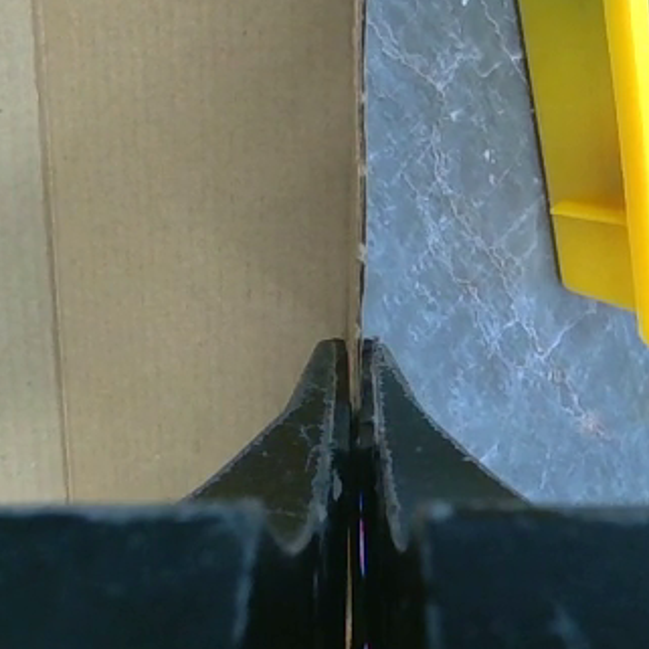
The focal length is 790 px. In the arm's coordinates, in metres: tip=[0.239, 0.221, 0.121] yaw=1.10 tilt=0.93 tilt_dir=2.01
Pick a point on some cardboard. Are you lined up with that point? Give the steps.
Cardboard: pixel (41, 19)
Where the gripper would land, going straight down: (169, 292)
Gap right in the image ≈ -0.021 m
Gap up in the image ≈ 0.069 m
Image right, in the arm's axes = (cos(yaw), sin(yaw)) = (cos(1.10), sin(1.10)) = (0.454, 0.891)
Image up, in the arm's axes = (-sin(yaw), cos(yaw)) = (-0.891, 0.454)
Move = gap right * image right + gap up * image up = -0.021 * (0.454, 0.891) + 0.069 * (-0.891, 0.454) = (-0.071, 0.013) m
Target = tip + move = (0.239, 0.221) + (-0.071, 0.013) = (0.168, 0.234) m
Distance to move = sqrt((-0.071)^2 + 0.013^2) = 0.072 m
Lined up (within 0.02 m)? 0.072 >= 0.02, so no
